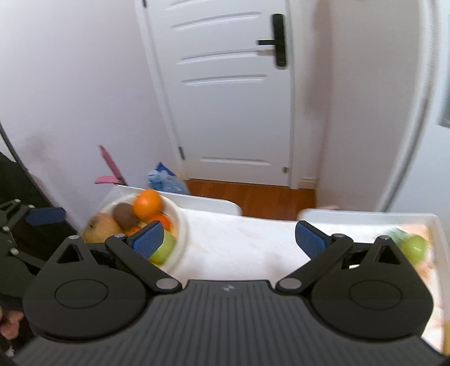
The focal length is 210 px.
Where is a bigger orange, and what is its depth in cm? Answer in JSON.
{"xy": [147, 203], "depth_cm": 33.3}
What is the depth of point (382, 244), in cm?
6.9
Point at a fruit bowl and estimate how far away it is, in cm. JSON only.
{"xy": [179, 229], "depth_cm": 33.2}
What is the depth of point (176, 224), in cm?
34.7
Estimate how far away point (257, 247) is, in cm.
31.2
